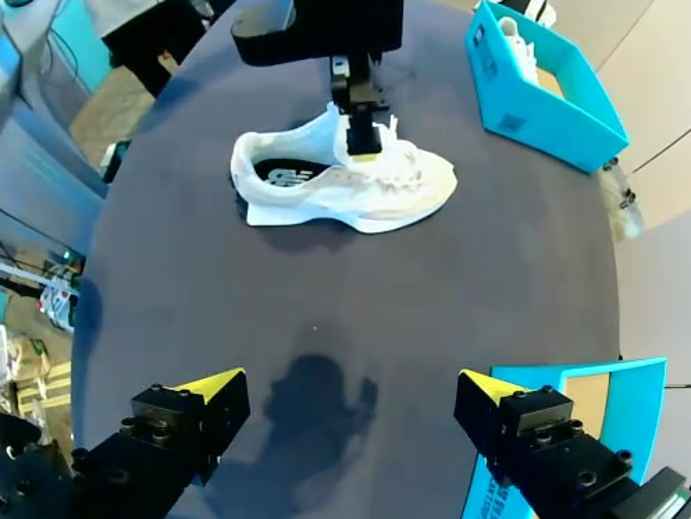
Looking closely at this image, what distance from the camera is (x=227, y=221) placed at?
379 millimetres

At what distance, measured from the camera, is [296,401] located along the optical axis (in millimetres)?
323

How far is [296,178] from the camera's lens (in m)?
0.355

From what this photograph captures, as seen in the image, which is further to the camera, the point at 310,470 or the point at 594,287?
the point at 594,287

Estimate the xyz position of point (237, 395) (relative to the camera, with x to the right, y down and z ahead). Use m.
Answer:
(-0.043, 0.053, 0.101)

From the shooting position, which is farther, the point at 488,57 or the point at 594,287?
the point at 488,57

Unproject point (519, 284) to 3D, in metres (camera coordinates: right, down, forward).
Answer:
(0.260, 0.036, 0.383)

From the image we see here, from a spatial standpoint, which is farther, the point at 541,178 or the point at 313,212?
the point at 541,178

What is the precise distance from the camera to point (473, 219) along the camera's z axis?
405mm

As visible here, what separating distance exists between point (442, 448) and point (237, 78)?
2.305 feet

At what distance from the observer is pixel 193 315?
0.341 metres

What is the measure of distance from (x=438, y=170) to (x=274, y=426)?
382 millimetres

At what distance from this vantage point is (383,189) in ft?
1.089

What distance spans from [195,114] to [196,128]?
0.039m

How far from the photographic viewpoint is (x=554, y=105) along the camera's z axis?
1.127ft

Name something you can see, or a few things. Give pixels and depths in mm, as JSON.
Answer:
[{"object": "shoe", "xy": [348, 188], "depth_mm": 314}]

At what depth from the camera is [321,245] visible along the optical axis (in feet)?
1.240

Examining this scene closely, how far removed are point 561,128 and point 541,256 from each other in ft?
0.810
